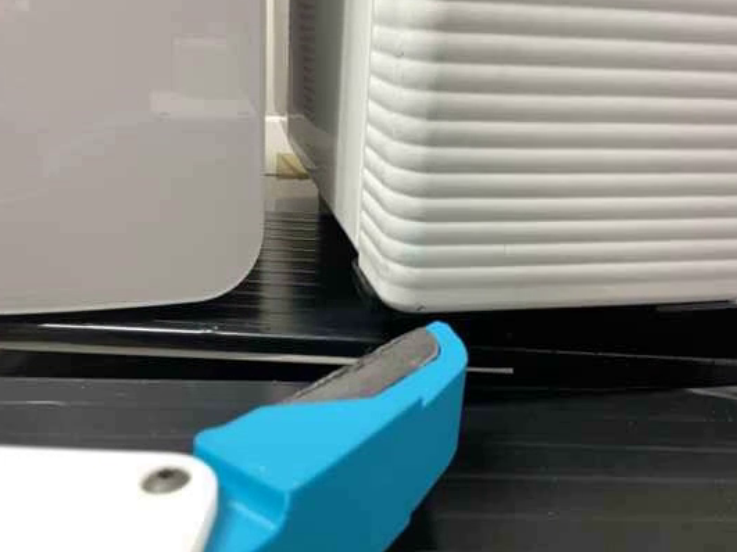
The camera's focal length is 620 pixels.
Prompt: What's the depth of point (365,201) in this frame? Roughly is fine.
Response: 10in

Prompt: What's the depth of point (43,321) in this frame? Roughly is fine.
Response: 11in

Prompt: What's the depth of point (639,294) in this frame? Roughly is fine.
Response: 10in

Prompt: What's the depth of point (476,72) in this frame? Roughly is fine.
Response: 8in

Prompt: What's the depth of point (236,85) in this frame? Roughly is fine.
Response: 10in

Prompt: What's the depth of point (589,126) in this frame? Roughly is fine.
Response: 9in

